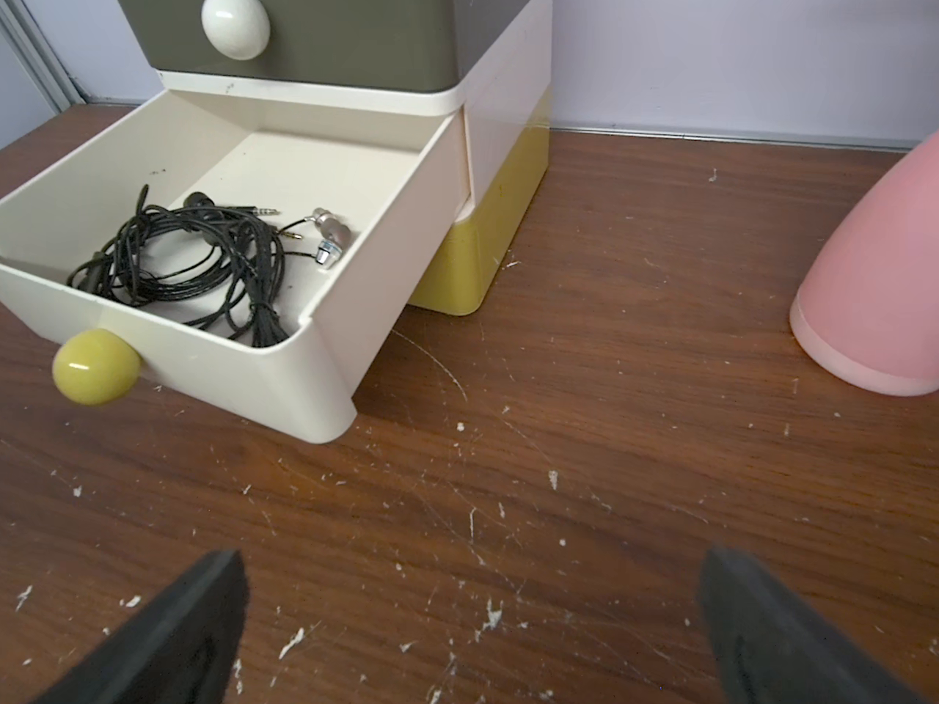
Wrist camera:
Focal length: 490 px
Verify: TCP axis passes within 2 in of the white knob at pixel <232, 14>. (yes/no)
no

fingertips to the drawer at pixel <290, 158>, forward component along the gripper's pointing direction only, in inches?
~10.8 in

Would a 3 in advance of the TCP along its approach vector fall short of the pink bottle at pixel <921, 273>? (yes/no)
yes

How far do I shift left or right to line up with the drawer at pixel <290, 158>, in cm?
left 11.2 cm

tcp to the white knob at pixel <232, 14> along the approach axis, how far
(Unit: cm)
~19.4 cm

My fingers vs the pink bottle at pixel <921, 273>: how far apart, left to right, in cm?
right 21.7 cm

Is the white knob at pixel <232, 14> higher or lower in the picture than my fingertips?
higher

